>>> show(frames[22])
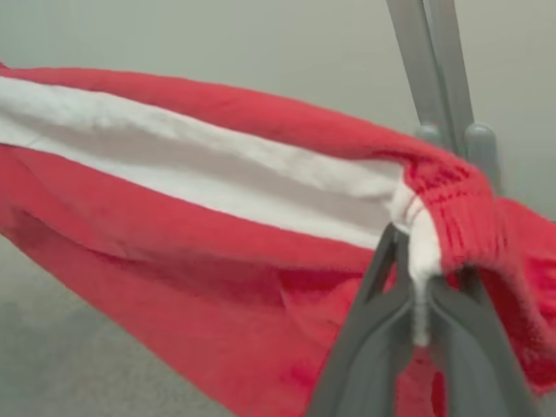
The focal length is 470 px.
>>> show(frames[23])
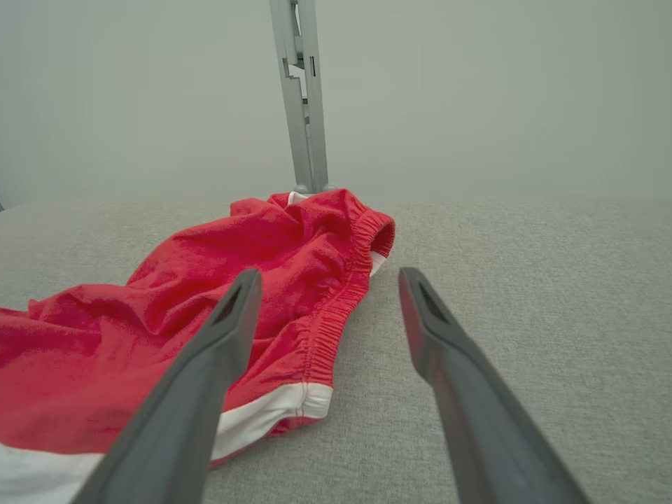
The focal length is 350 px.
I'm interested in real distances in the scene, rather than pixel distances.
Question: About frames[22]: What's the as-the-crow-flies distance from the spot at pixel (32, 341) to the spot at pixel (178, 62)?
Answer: 49.4 cm

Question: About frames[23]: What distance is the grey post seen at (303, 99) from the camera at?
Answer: 70.5 cm

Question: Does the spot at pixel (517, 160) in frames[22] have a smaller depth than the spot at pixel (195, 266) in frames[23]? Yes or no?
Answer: No

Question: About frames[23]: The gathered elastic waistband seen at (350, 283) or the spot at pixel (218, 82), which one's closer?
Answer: The gathered elastic waistband seen at (350, 283)

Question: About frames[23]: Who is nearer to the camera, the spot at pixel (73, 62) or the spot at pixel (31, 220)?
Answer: The spot at pixel (31, 220)

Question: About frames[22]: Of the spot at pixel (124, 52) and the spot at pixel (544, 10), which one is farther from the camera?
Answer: The spot at pixel (124, 52)

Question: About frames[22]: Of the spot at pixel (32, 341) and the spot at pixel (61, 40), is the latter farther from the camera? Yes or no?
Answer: Yes

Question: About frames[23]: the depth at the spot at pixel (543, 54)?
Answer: 59.7 cm

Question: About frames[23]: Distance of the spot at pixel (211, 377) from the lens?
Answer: 7.3 cm

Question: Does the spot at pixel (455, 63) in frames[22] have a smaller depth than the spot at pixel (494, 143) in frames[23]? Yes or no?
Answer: Yes

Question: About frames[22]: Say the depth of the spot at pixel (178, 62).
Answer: 74.2 cm

